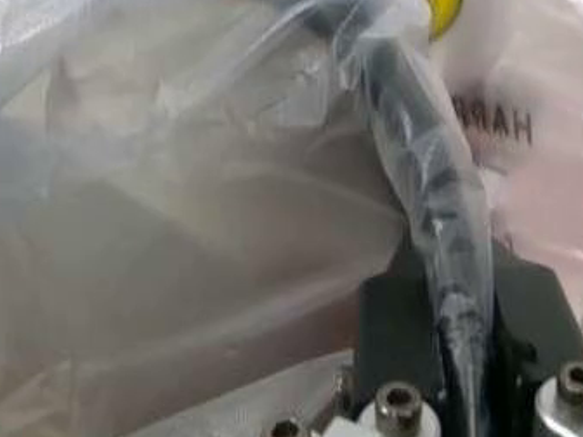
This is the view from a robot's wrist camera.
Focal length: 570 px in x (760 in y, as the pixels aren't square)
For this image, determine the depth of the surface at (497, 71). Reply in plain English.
The surface at (497, 71) appears at a camera distance of 33.1 centimetres.

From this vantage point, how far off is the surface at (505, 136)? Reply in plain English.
The camera depth at the surface at (505, 136) is 33.5 centimetres.

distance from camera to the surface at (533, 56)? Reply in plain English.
The surface at (533, 56) has a depth from the camera of 31.2 centimetres.

